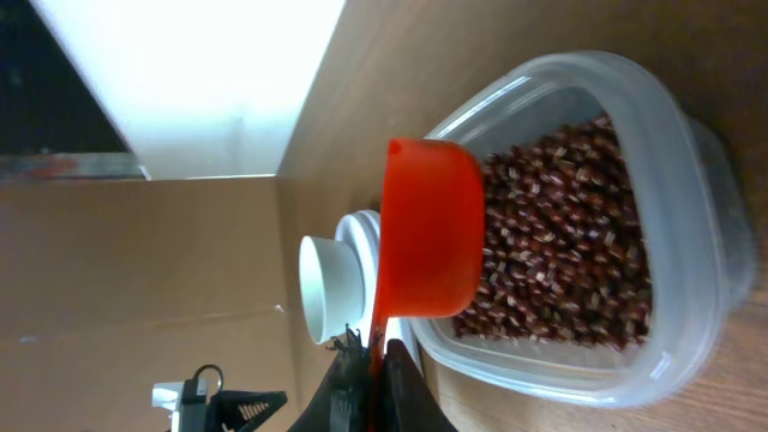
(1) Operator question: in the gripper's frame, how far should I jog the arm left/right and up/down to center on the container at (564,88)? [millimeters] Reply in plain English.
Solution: Aligning the claw with the container at (564,88) in the gripper's frame takes 62 millimeters to the right and 56 millimeters up.
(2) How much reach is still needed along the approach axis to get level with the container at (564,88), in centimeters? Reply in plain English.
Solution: The fingertips would draw even with the container at (564,88) after a forward move of 6.7 centimeters.
